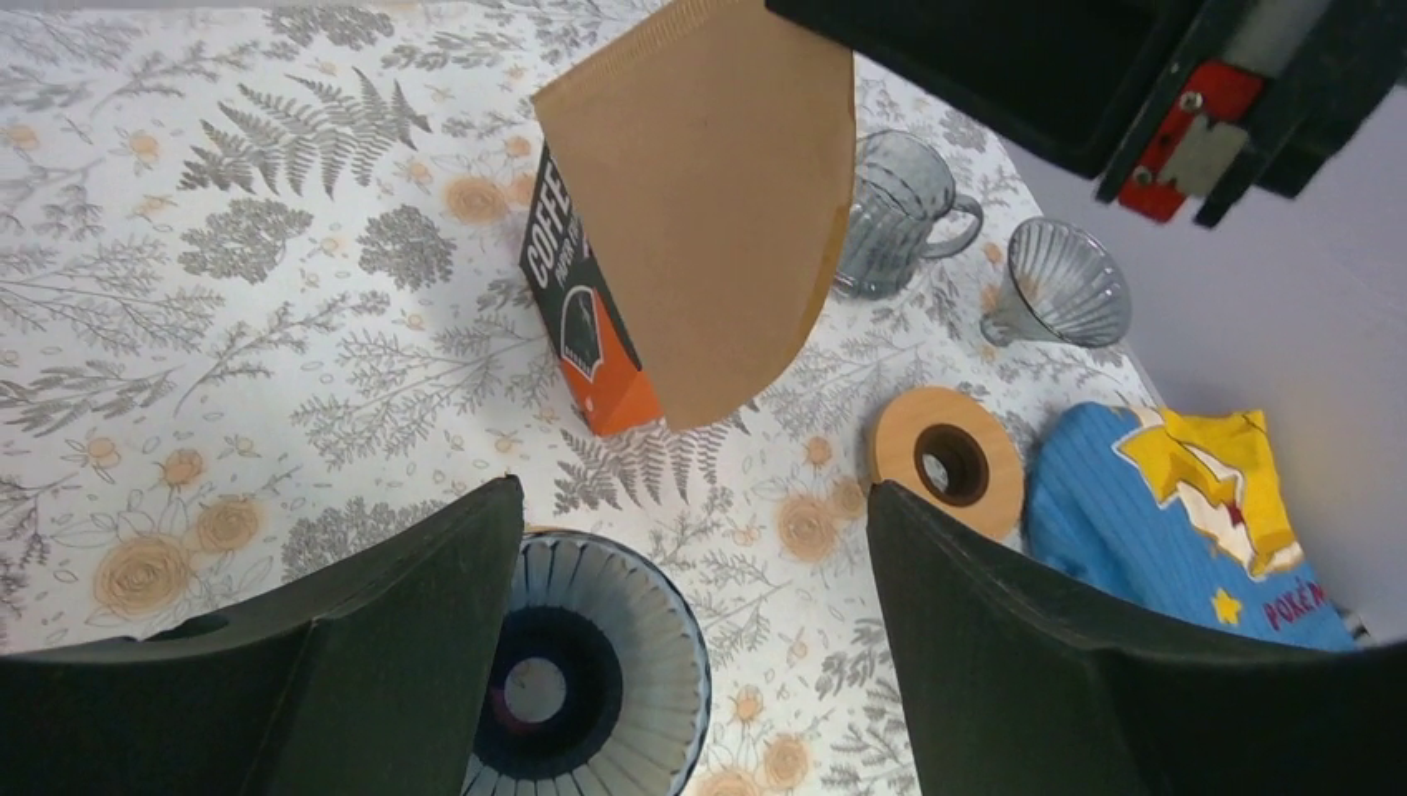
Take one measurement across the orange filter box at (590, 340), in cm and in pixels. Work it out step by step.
Physical size ≈ 14.3 cm
Edge pixels: (532, 203), (627, 428)
Apparent size = √((627 - 532)² + (428 - 203)²) = 244 px
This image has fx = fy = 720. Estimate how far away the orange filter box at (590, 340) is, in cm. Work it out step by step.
Distance = focal length × physical size / apparent size = 720 × 14.3 / 244 = 42.2 cm
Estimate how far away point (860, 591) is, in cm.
46.8
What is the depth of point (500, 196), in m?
0.49
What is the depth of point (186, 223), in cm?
41.8
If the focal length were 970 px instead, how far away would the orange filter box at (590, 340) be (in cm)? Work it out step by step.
Distance = focal length × physical size / apparent size = 970 × 14.3 / 244 = 56.8 cm
